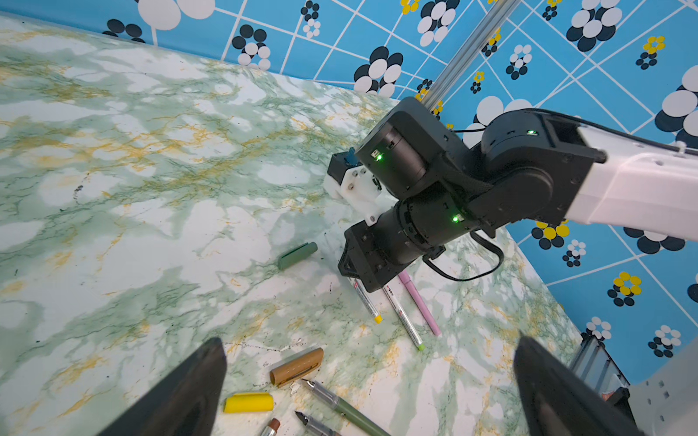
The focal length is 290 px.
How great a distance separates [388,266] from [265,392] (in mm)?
162

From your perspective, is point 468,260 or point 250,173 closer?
point 250,173

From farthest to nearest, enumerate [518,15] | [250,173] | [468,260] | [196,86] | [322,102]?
[518,15], [322,102], [468,260], [196,86], [250,173]

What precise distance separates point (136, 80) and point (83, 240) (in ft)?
0.769

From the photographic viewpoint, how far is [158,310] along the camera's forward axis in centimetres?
29.8

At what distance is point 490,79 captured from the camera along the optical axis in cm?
77.6

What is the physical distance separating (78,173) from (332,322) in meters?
0.311

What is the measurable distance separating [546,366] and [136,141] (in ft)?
1.457

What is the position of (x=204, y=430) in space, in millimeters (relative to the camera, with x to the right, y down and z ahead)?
(-42, 57, 96)

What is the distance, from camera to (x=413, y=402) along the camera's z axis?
14.82 inches

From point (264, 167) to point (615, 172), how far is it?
405 millimetres

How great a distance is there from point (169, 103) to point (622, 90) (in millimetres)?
862

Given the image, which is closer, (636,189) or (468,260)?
(636,189)

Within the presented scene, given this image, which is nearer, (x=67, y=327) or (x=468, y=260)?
(x=67, y=327)

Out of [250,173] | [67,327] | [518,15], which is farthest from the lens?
[518,15]

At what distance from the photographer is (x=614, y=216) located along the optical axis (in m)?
0.192

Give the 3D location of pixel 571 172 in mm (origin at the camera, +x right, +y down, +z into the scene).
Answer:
(147, -28, 184)

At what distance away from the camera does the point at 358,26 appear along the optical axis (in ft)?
2.008

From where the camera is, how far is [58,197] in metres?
0.303

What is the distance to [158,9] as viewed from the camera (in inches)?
17.69

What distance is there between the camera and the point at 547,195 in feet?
0.614

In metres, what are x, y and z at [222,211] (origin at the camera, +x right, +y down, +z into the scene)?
(-0.156, -0.011, 0.378)

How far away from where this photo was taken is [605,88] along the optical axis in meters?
0.591
